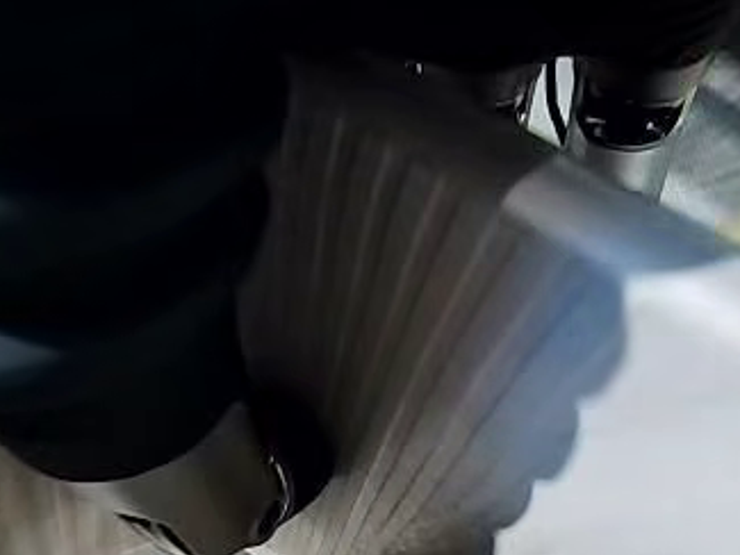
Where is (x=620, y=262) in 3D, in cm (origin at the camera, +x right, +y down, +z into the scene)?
(2.1, -0.1, 6.2)

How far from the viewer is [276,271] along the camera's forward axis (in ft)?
0.29

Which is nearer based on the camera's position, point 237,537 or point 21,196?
point 21,196

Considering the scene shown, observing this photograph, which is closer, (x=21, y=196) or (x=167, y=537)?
(x=21, y=196)

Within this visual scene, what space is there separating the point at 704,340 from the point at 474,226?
0.91 inches

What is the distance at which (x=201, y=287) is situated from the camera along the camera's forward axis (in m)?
0.07

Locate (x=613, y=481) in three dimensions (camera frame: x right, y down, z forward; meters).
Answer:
(0.022, 0.019, 0.063)

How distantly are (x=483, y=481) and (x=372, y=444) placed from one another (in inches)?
0.68

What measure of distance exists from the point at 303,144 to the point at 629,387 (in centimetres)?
4.2

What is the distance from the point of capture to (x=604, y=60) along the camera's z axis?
0.350 ft

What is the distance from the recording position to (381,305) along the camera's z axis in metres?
0.08

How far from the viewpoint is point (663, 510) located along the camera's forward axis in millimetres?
60

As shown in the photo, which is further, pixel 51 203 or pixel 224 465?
pixel 224 465

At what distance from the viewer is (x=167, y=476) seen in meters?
0.08

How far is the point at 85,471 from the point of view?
74 mm

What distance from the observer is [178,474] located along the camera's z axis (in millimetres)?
77

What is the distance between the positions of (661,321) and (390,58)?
0.136 feet

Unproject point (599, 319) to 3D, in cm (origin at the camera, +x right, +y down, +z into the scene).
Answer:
(2.0, 0.4, 6.3)

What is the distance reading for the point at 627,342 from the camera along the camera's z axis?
0.06 meters

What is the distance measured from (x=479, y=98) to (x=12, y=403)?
0.265ft
